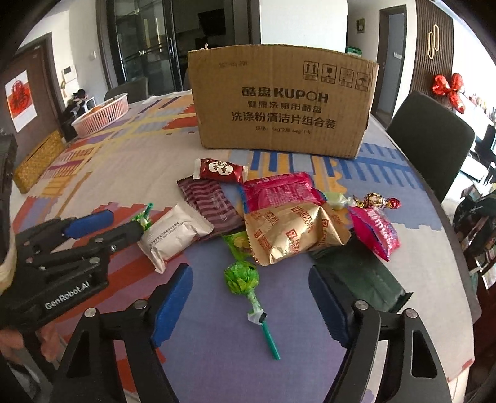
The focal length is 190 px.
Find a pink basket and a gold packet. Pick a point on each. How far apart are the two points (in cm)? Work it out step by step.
Pink basket: at (102, 112), depth ~ 42.9 cm
Gold packet: at (288, 232), depth ~ 12.9 cm
Difference across the image ~ 63.2 cm
Depth difference = 42.9 - 12.9 = 30.0 cm
Straight-line distance = sqrt(difference across the image**2 + depth difference**2) = sqrt(63.2**2 + 30.0**2) = 70.0 cm
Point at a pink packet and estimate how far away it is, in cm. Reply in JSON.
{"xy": [279, 190], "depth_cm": 18.8}
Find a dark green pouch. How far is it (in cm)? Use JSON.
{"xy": [363, 278], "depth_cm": 12.8}
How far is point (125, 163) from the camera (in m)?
0.28
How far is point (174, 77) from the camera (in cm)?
128.1
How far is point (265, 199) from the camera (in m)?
0.18
